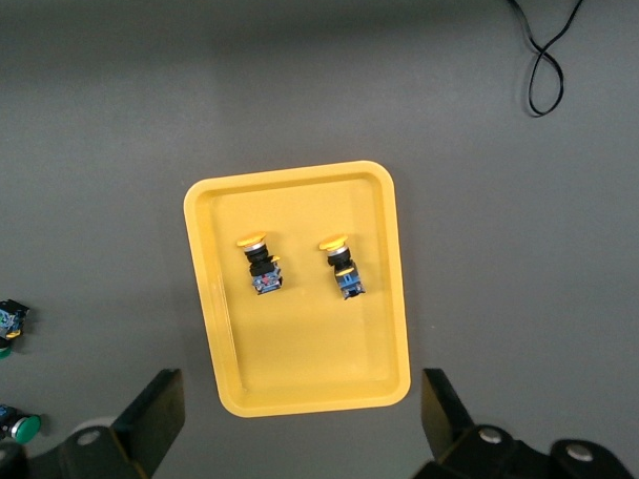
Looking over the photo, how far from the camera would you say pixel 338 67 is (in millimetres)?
504

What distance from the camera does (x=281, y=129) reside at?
0.522 meters

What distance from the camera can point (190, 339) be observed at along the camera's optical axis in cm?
58.6

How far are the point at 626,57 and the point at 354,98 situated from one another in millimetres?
330

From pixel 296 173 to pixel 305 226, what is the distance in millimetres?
75

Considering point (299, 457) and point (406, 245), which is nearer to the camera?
point (406, 245)

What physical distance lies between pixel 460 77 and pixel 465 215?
0.569 feet

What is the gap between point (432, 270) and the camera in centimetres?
54.7

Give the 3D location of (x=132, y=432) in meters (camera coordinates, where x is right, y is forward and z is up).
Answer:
(-0.053, 0.115, -0.055)

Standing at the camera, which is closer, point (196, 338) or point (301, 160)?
point (301, 160)

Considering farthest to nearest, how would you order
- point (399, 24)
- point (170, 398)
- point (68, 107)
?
1. point (68, 107)
2. point (399, 24)
3. point (170, 398)

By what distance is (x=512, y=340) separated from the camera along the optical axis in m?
0.562

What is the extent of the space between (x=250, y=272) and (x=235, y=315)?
8.3 cm

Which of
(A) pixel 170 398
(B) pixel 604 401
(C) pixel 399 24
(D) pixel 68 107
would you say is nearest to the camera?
(A) pixel 170 398

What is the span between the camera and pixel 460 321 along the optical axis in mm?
560

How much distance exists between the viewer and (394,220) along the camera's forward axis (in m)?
0.510

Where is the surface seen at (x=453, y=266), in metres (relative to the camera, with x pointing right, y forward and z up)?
(0.180, 0.545, -0.036)

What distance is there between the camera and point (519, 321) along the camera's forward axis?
0.556m

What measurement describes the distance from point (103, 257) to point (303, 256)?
11.07 inches

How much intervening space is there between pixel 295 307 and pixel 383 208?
18.2 cm

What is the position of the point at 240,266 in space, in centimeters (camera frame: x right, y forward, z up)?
(-10.8, 55.7, -3.7)

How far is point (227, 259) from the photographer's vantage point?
556 mm

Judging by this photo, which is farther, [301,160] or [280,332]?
[280,332]
